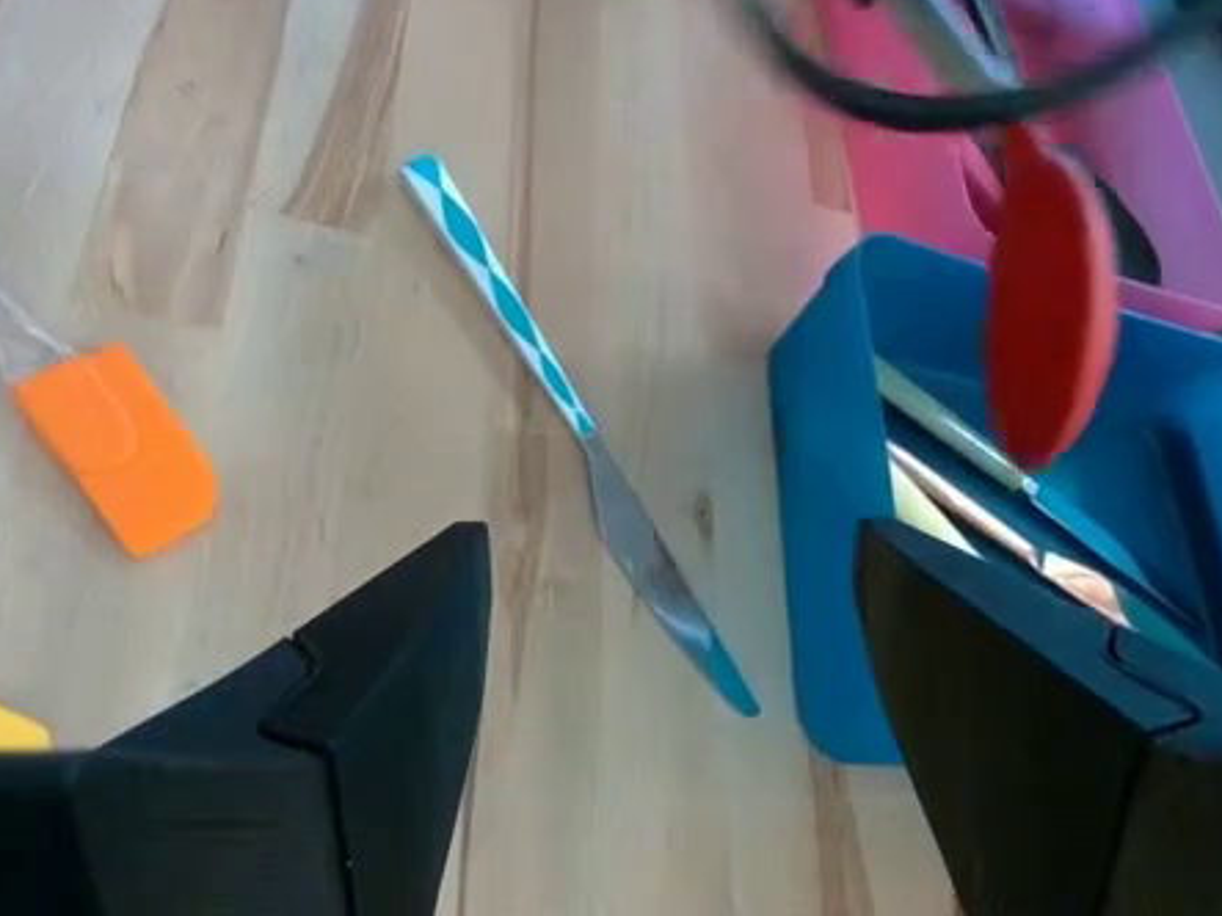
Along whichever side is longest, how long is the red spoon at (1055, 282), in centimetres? Roughly 9 cm.
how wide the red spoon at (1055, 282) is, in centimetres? Somewhere near 4 cm.
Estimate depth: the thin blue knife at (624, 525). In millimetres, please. Maybe 312 mm.
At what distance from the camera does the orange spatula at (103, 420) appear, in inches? Close to 10 in.
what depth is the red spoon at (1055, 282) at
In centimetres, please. 25 cm.
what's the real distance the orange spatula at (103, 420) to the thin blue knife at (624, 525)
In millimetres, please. Roughly 164 mm.
